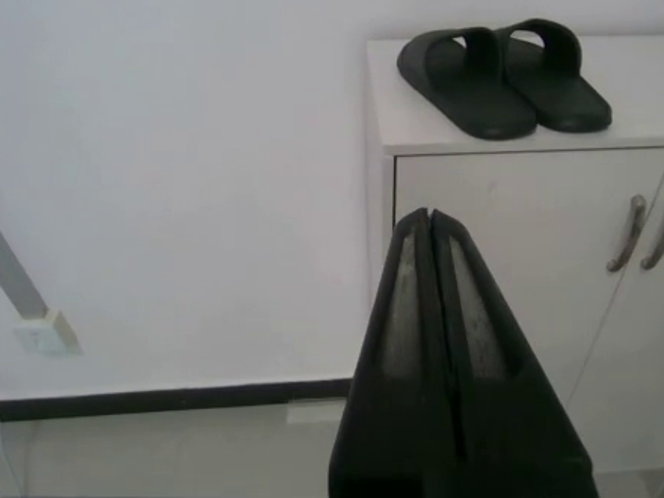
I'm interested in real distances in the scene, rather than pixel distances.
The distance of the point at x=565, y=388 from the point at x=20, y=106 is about 70.8 centimeters.
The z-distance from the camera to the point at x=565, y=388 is 55.8 centimeters.
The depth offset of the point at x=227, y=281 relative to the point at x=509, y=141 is 41.9 centimeters.
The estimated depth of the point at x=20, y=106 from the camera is 59.7 centimeters.
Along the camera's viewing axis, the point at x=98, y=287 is 76.6 centimeters out.
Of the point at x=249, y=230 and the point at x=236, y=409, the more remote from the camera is the point at x=236, y=409.
